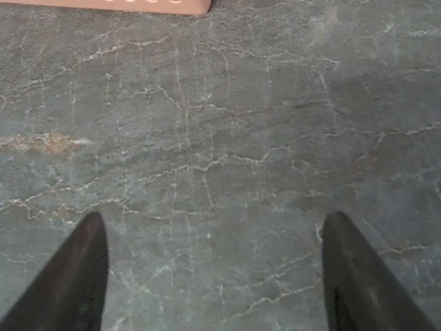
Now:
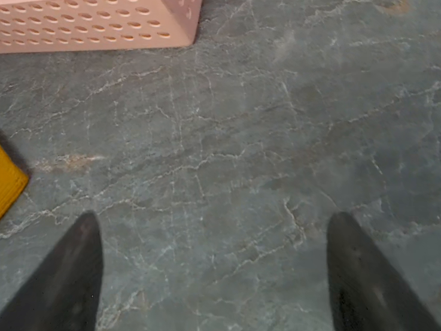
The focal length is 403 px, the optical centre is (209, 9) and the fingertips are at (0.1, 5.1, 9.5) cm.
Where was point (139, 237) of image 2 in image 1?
[130, 249]
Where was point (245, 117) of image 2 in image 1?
[270, 112]
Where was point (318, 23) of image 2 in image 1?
[369, 2]
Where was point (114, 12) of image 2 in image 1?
out of view
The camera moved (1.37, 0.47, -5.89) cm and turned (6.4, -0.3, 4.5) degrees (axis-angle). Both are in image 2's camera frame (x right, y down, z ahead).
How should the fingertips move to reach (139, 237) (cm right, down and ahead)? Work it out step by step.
Match in image 1: (130, 249)
Lens distortion: small
With the camera's turn undone = (130, 249) rotated by (-6.4, 0.3, -4.5) degrees = (148, 320)
Disparity in y = 320 − 237 = 83 px
Pixels from centre = 320 − 9 = 311 px
Depth = (focal length × move down − pixels from centre × move ahead) ÷ disparity = (403 × 0.47 − 311 × (-5.89)) ÷ 83 = (189.41 − (-1831.79)) ÷ 83 = 2021.2 ÷ 83 = 24.4 cm
Right of the camera ≈ -4.2 cm
Down from the camera ≈ 12.9 cm
From the fingertips = (right, down, depth) − fingertips = (-4.2, 12.9, 24.4) − (0.1, 5.1, 9.5) = (-4.3, 7.8, 14.9) cm
Between the fingers? no
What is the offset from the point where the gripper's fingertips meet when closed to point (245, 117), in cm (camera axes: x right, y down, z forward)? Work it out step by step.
Match in image 1: (270, 112)
Lens distortion: small
With the camera's turn undone = (270, 112) rotated by (-6.4, 0.3, -4.5) degrees = (284, 156)
Disparity in x = 284 − 245 = 39 px
Pixels from centre = 284 − 209 = 75 px
Depth = (focal length × move right − pixels from centre × move ahead) ÷ disparity = (403 × 1.37 − 75 × (-5.89)) ÷ 39 = (552.11 − (-441.75)) ÷ 39 = 993.86 ÷ 39 = 25.5 cm
Right of the camera ≈ 2.3 cm
Down from the camera ≈ 6.4 cm
From the fingertips = (right, down, depth) − fingertips = (2.3, 6.4, 25.5) − (0.1, 5.1, 9.5) = (2.2, 1.3, 16.0) cm
Between the fingers? no
